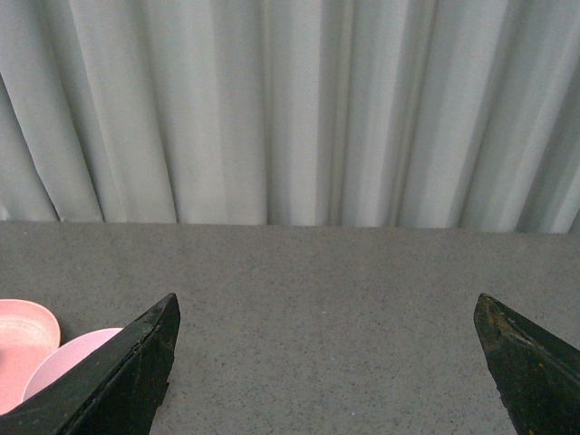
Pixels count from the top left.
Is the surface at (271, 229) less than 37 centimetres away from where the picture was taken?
no
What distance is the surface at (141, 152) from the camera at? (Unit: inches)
About 24.4 inches.
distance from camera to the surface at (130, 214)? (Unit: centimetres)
69.1 centimetres, roughly.
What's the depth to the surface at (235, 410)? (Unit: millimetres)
Approximately 378 millimetres.
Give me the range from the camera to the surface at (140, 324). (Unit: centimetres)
Close to 8.3 centimetres.
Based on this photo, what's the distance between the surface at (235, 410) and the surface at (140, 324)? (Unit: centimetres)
It's about 34.3 centimetres.
